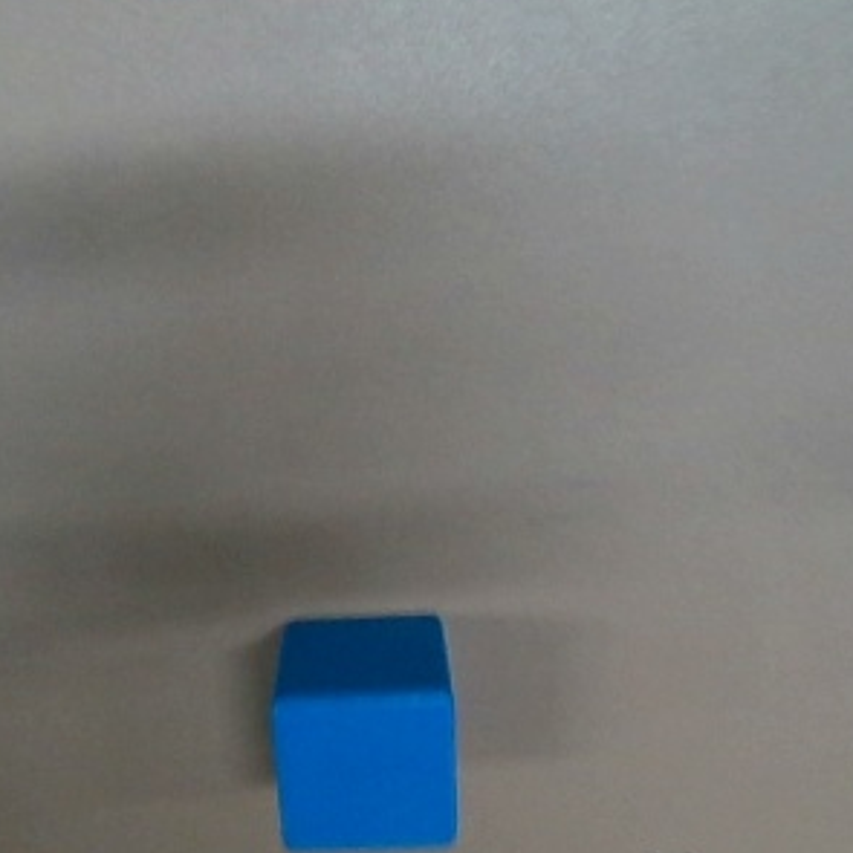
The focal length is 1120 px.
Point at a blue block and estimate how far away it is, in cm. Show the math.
Pixel: (365, 712)
Edges: (360, 620), (369, 851)
Apparent span = √((369 − 360)² + (851 − 620)²) = 231 px
True span ≈ 6.6 cm
Depth = focal length × true span ÷ apparent span = 1120 × 6.6 ÷ 231 = 32.0 cm
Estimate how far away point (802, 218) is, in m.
0.307
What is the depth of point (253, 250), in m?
0.309
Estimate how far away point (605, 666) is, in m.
0.351
